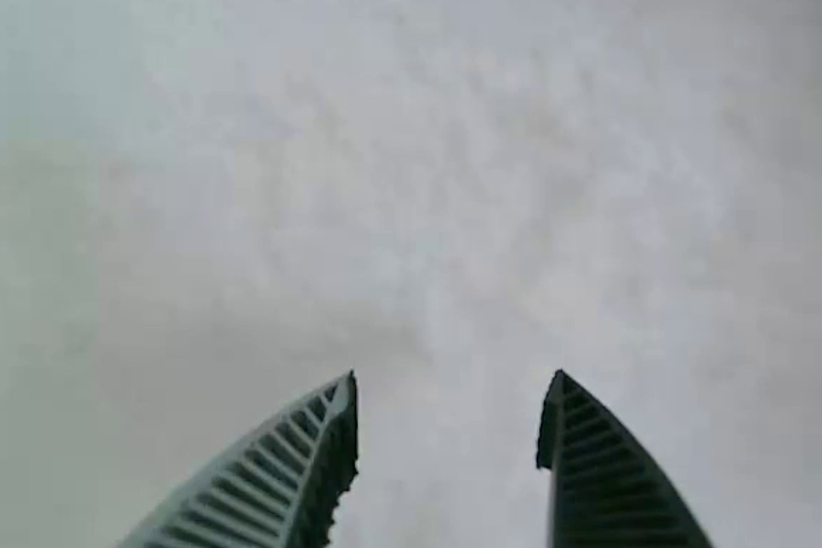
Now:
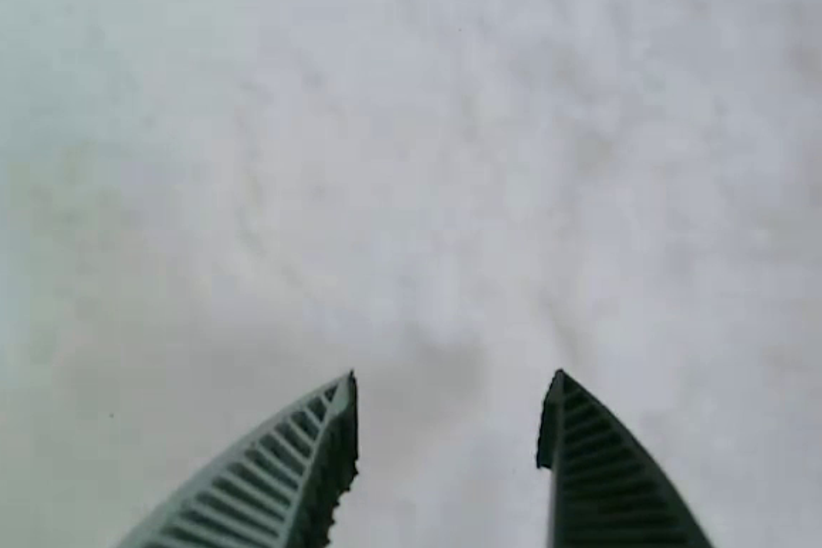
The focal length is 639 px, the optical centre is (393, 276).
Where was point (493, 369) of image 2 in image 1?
[476, 367]
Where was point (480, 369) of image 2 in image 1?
[465, 367]
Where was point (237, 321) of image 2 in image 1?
[236, 316]
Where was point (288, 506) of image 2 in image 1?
on the gripper
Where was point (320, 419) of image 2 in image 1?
on the gripper
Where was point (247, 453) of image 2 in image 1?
on the gripper
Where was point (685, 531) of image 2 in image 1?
on the gripper
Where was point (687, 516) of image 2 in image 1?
on the gripper
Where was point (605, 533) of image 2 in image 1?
on the gripper
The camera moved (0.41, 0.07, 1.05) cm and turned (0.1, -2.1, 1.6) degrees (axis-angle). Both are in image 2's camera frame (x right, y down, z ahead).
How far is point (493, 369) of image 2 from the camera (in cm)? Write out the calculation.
Same point in image 1: (476, 367)
Lens distortion: small
With the camera's turn undone = (476, 367) rotated by (-0.1, 2.1, -1.6) degrees = (503, 366)
Disparity in x = 503 - 493 = 10 px
Pixels from centre = 503 - 393 = 110 px
Depth = (focal length * move right - pixels from centre * move ahead) / disparity = (639 * 0.41 - 110 * 1.05) / 10 = (261.99 - 115.5) / 10 = 146.49 / 10 = 14.6 cm
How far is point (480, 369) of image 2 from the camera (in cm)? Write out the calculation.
Same point in image 1: (465, 367)
Lens distortion: small
With the camera's turn undone = (465, 367) rotated by (-0.1, 2.1, -1.6) degrees = (491, 366)
Disparity in x = 491 - 480 = 11 px
Pixels from centre = 491 - 393 = 98 px
Depth = (focal length * move right - pixels from centre * move ahead) / disparity = (639 * 0.41 - 98 * 1.05) / 11 = (261.99 - 102.9) / 11 = 159.09 / 11 = 14.5 cm
